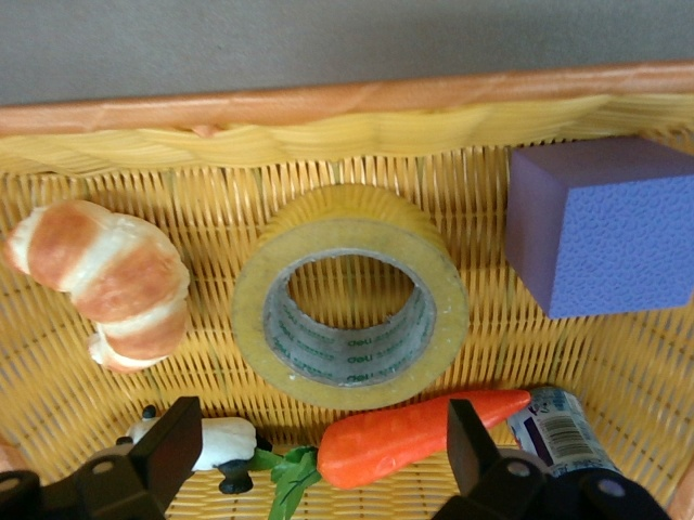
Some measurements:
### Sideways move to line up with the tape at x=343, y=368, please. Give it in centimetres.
Right by 0.6 cm

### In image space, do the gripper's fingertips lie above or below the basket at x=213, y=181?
Below

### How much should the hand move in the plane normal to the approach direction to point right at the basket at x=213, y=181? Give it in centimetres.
Left by 6.2 cm, up by 10.1 cm

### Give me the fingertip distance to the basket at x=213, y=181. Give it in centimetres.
13.5 cm

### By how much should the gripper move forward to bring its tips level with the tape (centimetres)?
6.5 cm

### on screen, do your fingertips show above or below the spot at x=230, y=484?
Above

